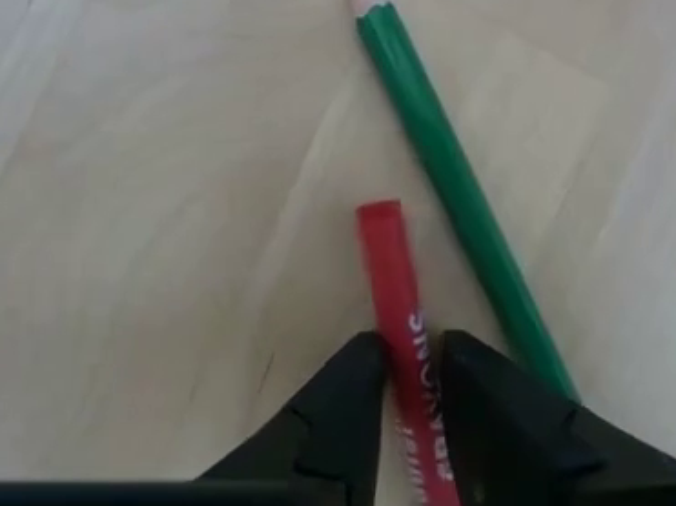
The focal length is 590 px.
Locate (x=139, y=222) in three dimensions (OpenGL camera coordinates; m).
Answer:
(-0.035, 0.005, -0.106)

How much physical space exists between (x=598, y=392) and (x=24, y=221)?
0.111 metres

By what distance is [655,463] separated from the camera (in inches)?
2.37

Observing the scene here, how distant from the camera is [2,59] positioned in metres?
0.103

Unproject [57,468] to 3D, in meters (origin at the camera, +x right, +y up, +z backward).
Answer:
(-0.051, -0.040, -0.108)

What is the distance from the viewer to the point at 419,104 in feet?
0.340

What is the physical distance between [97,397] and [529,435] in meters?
0.078

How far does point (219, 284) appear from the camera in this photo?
0.353ft

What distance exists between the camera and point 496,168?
0.109 metres

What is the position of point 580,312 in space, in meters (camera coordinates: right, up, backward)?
(0.046, -0.011, -0.112)

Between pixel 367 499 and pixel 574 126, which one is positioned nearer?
pixel 367 499

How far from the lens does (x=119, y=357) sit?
0.352ft

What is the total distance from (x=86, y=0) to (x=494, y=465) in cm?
9.9

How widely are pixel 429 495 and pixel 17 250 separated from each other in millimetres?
86

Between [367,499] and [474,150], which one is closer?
[367,499]

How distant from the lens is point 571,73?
0.109m

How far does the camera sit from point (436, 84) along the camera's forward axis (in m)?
0.107

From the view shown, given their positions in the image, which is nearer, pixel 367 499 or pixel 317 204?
pixel 367 499

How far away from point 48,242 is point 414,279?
0.066m

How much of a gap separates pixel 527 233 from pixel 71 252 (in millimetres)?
83

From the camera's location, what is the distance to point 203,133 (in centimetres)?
10.6
